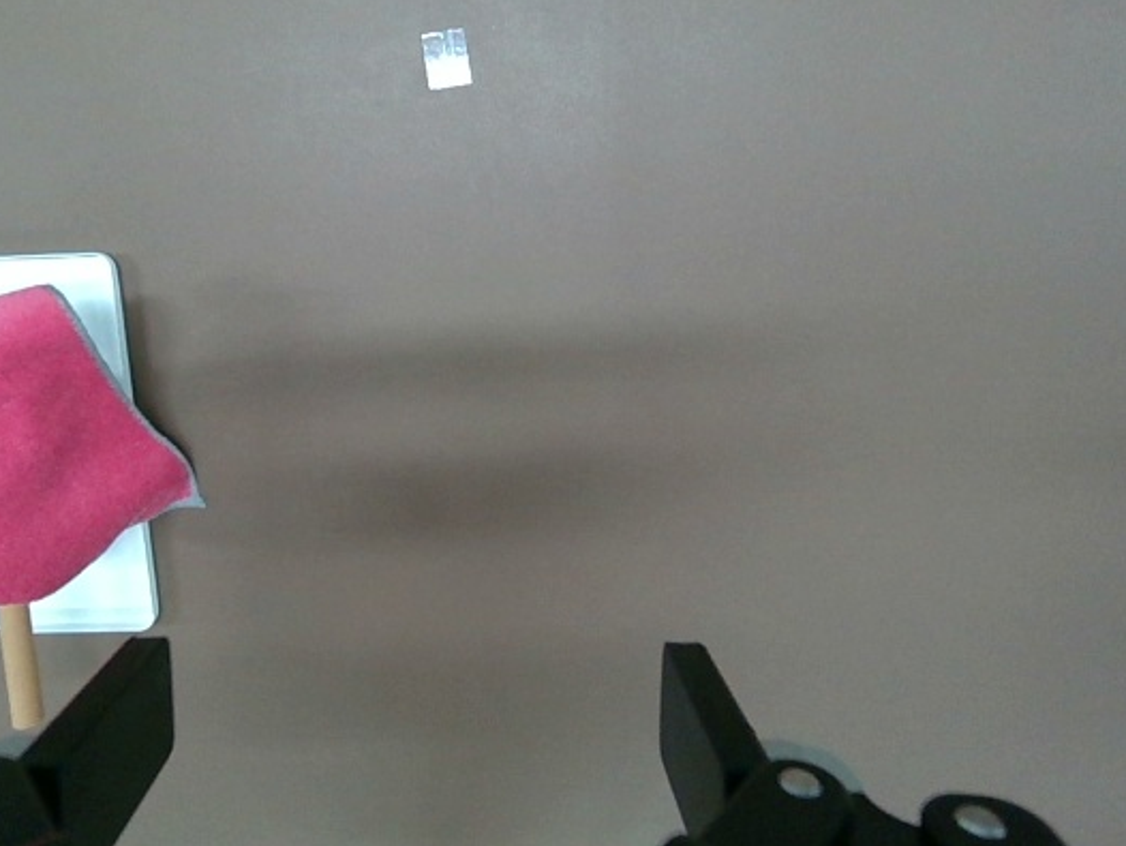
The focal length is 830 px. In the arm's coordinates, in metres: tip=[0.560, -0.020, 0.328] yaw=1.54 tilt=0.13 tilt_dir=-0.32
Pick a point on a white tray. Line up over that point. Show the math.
White tray: pixel (112, 596)
Spot straight below the gripper: (476, 327)
Offset right in the image ≈ -0.238 m
Offset up in the image ≈ -0.172 m
Image right, in the arm's axes = (cos(yaw), sin(yaw)) = (cos(1.54), sin(1.54)) = (0.031, 1.000)
Image up, in the arm's axes = (-sin(yaw), cos(yaw)) = (-1.000, 0.031)
Move = offset right × image right + offset up × image up = -0.238 × (0.031, 1.000) + (-0.172) × (-1.000, 0.031) = (0.165, -0.243) m
Target = tip + move = (0.560, -0.020) + (0.165, -0.243) = (0.725, -0.263) m
Length of the move = √(0.165² + (-0.243)²) = 0.294 m
Lined up before the move (within 0.02 m)? 0.294 ≥ 0.02, so no
